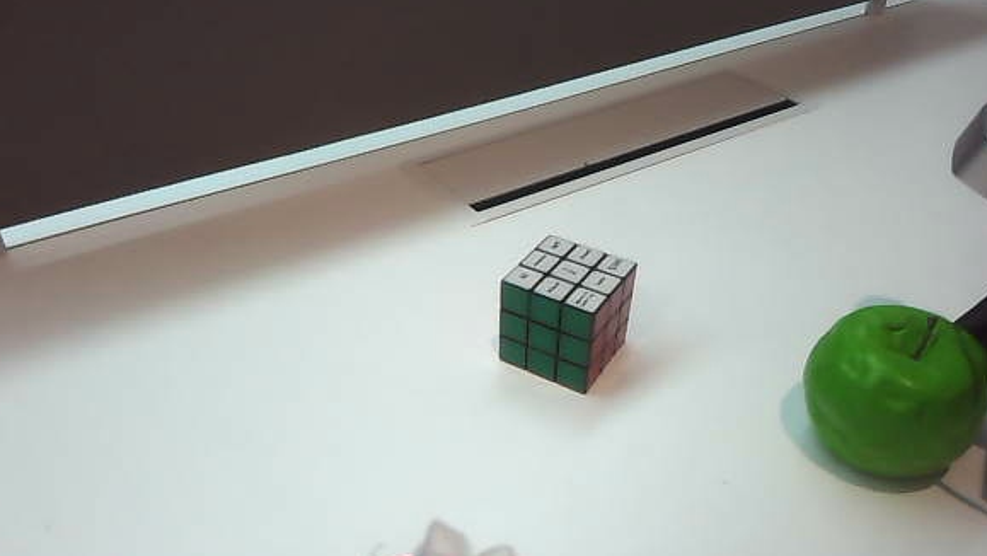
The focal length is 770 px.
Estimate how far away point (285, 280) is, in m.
0.52
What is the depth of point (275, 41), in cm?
55.9
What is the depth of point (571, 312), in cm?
40.4
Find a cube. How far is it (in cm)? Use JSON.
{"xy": [563, 323], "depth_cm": 41.2}
